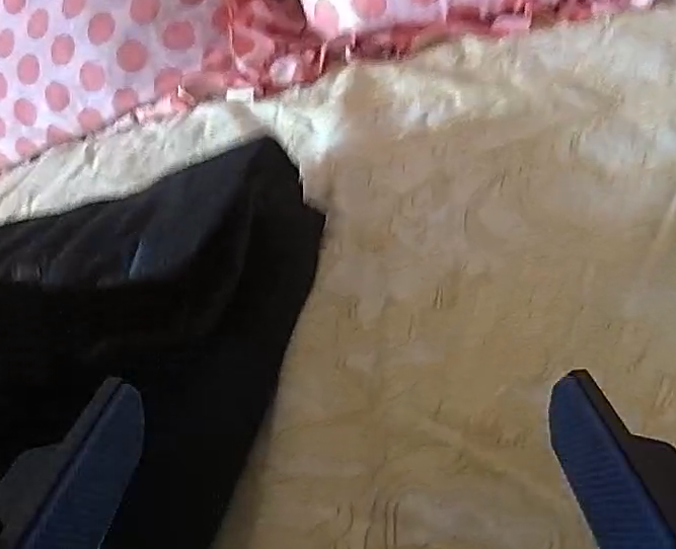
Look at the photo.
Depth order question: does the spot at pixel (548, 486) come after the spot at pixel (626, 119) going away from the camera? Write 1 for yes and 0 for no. 0
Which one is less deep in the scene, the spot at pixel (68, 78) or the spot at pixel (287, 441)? The spot at pixel (287, 441)
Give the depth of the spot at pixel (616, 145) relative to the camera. Approx. 24.9 centimeters
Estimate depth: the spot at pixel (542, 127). Approx. 28.4 centimeters
